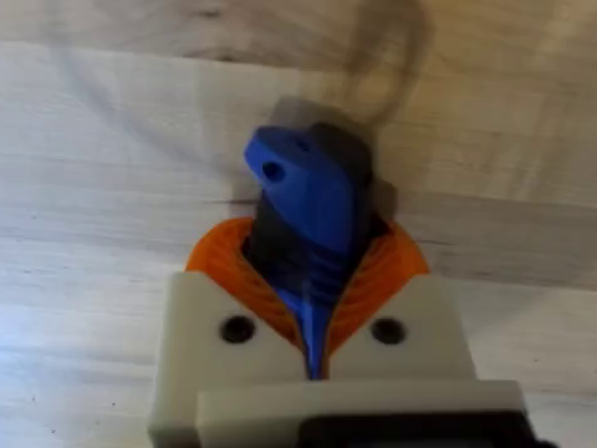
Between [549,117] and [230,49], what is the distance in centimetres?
12.0

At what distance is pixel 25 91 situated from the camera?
6.87 inches

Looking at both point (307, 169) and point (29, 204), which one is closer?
point (307, 169)

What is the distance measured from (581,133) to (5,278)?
0.875 ft

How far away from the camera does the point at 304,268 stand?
0.571 ft

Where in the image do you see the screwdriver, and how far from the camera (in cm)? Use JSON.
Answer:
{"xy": [305, 213], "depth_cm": 16.8}

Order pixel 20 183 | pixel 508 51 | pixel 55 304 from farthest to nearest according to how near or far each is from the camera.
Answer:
pixel 55 304
pixel 20 183
pixel 508 51

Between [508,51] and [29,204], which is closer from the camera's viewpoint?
[508,51]

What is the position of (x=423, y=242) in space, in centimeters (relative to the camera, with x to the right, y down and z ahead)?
(5.6, 0.8, 20.2)

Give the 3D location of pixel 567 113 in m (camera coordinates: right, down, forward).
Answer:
(0.100, -0.041, 0.166)

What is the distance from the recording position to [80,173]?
0.19 m

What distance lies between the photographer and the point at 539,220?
0.19 metres

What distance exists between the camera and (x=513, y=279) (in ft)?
0.69

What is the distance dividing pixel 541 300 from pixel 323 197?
0.13 metres

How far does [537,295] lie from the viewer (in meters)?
0.22

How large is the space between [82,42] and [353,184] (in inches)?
4.32

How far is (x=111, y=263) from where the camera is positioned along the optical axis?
220 mm

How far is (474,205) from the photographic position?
0.19 m
